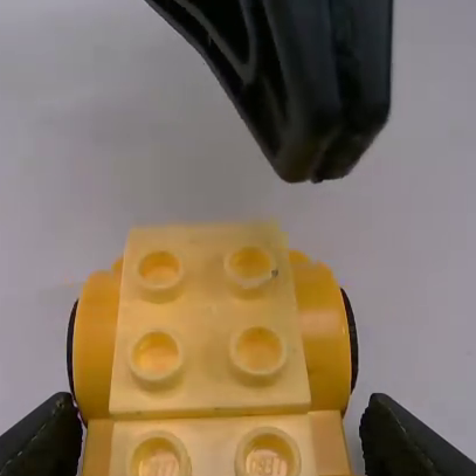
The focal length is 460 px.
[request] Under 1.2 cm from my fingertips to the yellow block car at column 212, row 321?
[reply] no
